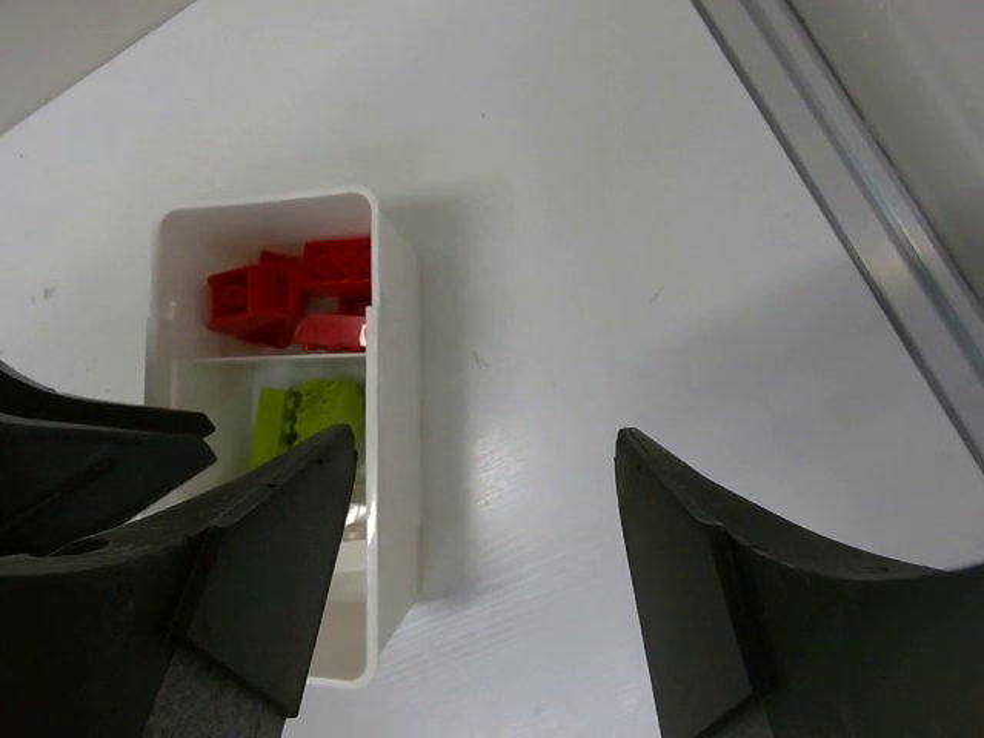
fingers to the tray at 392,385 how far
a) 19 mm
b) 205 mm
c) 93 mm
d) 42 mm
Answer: b)
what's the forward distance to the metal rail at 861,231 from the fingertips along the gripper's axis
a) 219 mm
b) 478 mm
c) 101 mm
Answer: a)
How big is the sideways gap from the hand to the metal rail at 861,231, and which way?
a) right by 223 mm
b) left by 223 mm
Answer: a)
